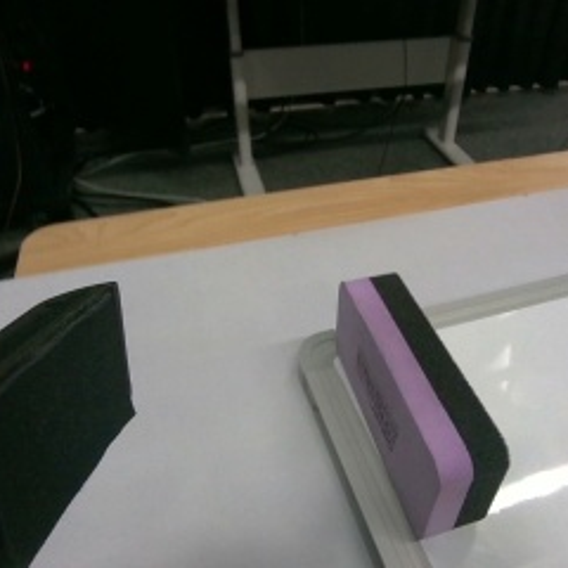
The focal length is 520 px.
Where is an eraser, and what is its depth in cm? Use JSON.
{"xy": [441, 446], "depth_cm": 17.4}
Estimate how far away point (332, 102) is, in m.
2.226
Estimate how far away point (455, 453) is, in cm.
17.2
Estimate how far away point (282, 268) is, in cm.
34.4
